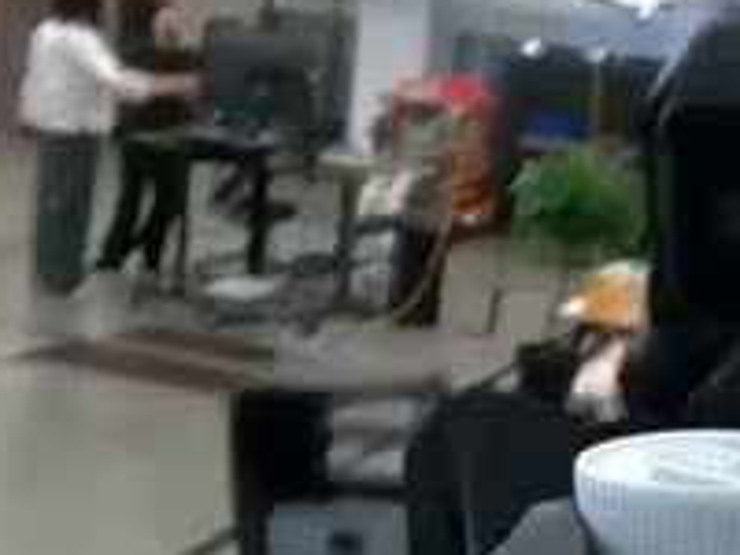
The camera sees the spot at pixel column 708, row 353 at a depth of 0.19 metres.
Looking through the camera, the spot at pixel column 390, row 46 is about 5.66 metres away.
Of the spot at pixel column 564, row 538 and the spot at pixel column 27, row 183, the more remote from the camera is the spot at pixel column 27, row 183.
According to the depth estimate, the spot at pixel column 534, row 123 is 5.49 metres from the camera.
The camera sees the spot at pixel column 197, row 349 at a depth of 5.36 metres.
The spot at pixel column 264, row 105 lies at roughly 5.67 metres from the camera.
